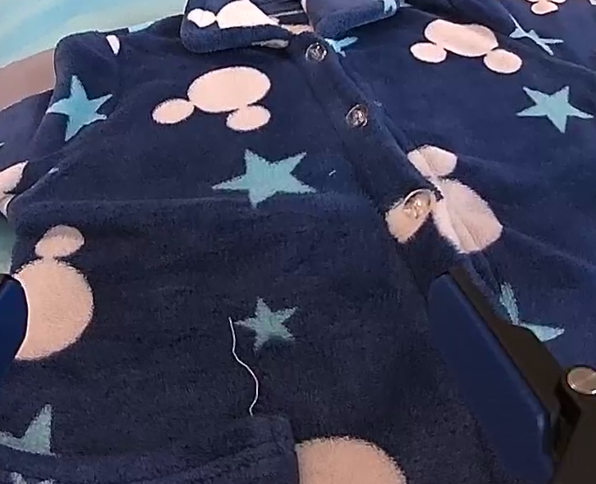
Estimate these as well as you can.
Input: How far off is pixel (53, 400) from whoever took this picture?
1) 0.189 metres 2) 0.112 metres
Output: 1
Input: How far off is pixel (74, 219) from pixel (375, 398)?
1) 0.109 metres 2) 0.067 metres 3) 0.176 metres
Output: 3
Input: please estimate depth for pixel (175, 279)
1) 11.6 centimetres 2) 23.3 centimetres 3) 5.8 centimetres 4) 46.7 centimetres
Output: 2
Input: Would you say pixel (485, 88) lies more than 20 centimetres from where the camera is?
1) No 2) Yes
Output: 2
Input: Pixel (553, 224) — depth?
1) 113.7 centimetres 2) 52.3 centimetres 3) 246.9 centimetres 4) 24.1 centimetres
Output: 4
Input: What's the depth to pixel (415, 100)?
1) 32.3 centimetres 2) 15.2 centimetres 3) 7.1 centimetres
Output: 1
